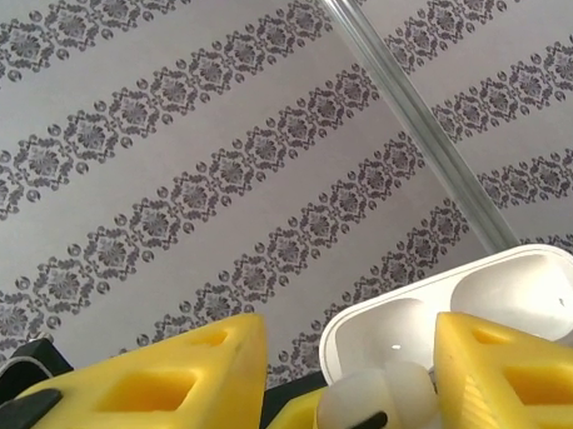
In normalised coordinates running from -1 at the left edge to +1 at the right edge, is the open charging case at pixel [499, 303]'s horizontal coordinate positive or negative?
positive
If this photo were rotated a quarter turn clockwise, which part would the earbud at pixel [374, 410] end up in, bottom or top?
bottom
Suppose the image were accidentally flipped top-to-bottom. On which side of centre would the open charging case at pixel [499, 303] then be, left or right?
right
Would panning the wrist camera slightly left bring the earbud at pixel [374, 410] nearer the image centre?
no
